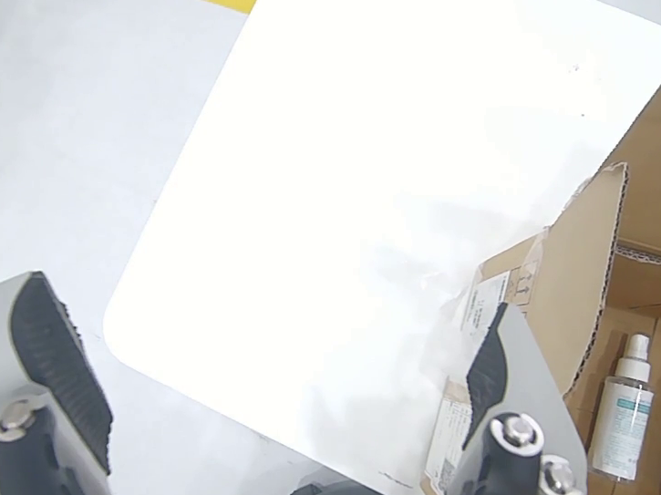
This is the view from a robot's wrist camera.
(1) Please tell me how long the small white spray bottle seen at (624, 407) is.
Solution: 13.7 centimeters
(2) Find the depth of the small white spray bottle seen at (624, 407).
Solution: 38.8 centimeters
(3) I need the actual distance from the small white spray bottle seen at (624, 407) to the white cap seen at (633, 364), not the on-screen one.
Solution: 4.2 centimeters
